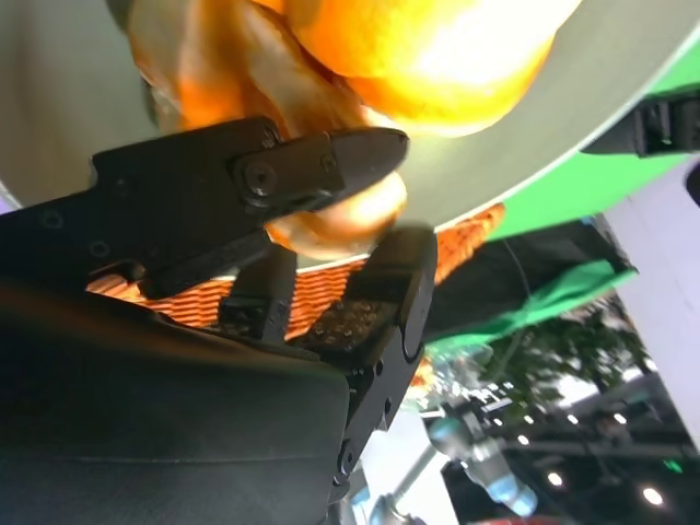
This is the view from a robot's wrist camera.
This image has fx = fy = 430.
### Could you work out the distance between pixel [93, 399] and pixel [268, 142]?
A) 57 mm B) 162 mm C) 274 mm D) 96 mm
A) 57 mm

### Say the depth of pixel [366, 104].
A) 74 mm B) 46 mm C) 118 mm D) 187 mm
C) 118 mm

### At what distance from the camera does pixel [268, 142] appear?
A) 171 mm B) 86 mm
B) 86 mm

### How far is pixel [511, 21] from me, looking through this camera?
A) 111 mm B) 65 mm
A) 111 mm

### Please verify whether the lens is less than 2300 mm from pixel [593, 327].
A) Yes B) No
B) No

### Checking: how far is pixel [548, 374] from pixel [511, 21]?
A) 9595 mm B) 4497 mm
B) 4497 mm

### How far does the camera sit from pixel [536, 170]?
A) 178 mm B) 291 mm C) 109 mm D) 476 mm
A) 178 mm

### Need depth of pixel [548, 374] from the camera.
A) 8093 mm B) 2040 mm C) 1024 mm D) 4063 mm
D) 4063 mm

